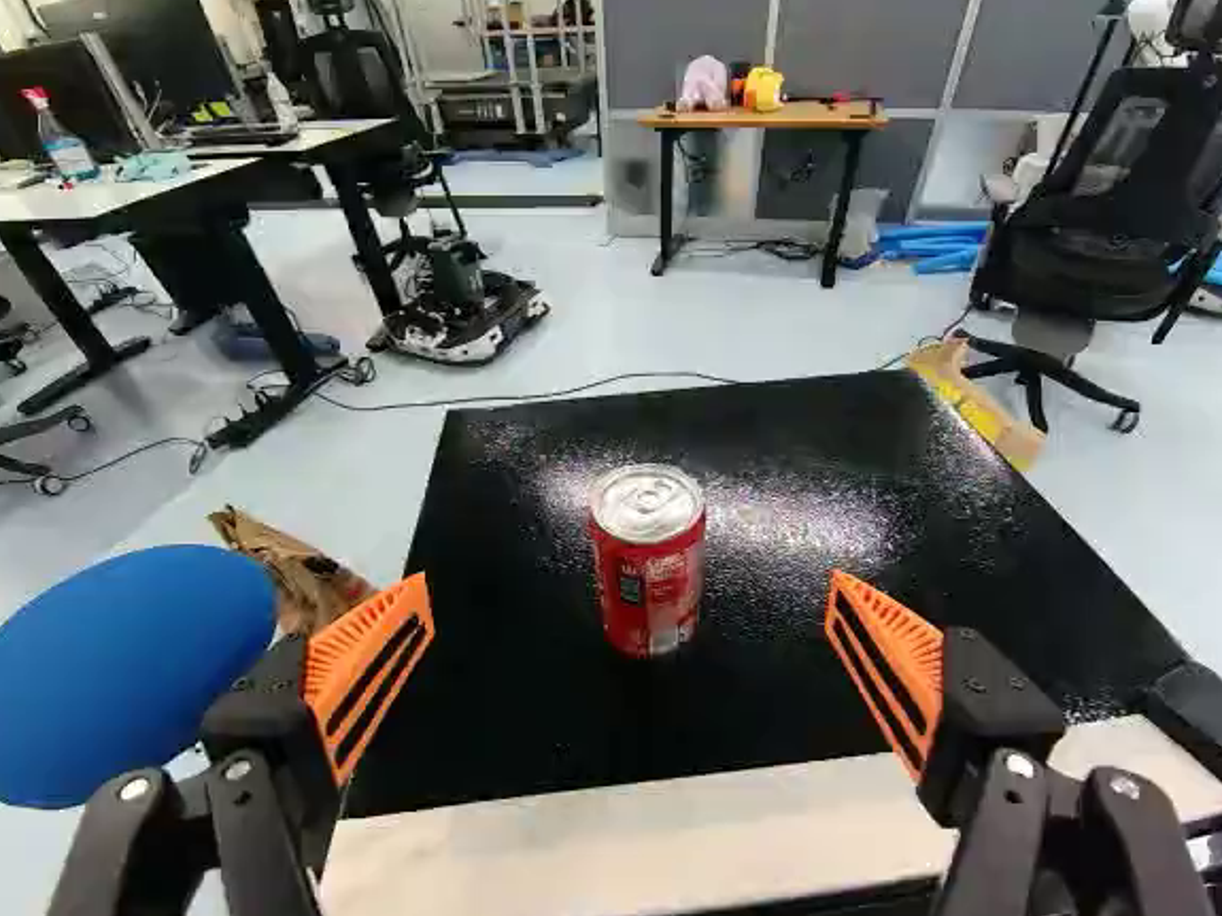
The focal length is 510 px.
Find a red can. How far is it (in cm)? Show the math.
Location: (651, 572)
Edge pixels: (593, 561), (702, 561)
Span in the image = 702 - 593 = 109 px
Physical span ≈ 5.4 cm
Distance from the camera = focal length * physical span / span in the image = 510 * 5.4 / 109 = 25.3 cm
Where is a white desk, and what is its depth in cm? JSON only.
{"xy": [103, 194], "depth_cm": 128.9}
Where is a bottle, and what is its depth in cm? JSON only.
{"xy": [64, 151], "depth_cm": 139.6}
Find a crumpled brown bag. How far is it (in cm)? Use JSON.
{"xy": [290, 568], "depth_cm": 99.8}
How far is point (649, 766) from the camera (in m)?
0.254
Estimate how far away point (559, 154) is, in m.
4.682
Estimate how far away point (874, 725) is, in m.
0.264
